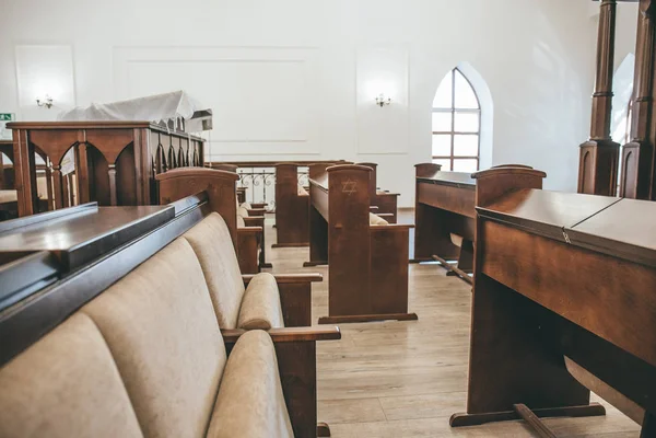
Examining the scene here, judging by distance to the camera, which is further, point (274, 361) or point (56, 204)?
point (56, 204)

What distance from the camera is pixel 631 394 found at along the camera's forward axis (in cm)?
157

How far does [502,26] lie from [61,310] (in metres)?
10.4

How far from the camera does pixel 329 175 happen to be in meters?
3.32

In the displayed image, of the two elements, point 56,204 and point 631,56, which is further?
point 631,56

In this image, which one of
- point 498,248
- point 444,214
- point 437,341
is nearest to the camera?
point 498,248

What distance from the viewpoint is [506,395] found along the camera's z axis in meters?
2.11

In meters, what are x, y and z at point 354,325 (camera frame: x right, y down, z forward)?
(0.18, 0.70, 3.33)

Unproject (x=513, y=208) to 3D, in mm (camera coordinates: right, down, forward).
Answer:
(682, -38, 1859)

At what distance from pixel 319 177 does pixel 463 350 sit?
101 inches

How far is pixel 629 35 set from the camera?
10.1 m

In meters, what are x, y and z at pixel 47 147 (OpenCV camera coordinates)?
(-1.44, -0.37, 2.60)

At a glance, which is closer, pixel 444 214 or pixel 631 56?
pixel 444 214

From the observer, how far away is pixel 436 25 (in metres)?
9.45

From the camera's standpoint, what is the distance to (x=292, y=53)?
30.1ft

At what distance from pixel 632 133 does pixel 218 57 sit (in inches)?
278

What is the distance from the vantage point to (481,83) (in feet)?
32.3

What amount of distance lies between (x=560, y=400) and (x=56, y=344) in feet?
6.96

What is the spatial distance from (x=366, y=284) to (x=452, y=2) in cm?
779

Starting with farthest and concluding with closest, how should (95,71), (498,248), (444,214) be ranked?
1. (95,71)
2. (444,214)
3. (498,248)

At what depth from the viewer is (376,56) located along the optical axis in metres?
9.30

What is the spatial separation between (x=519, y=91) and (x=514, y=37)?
3.36ft

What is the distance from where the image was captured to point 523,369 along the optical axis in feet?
6.86
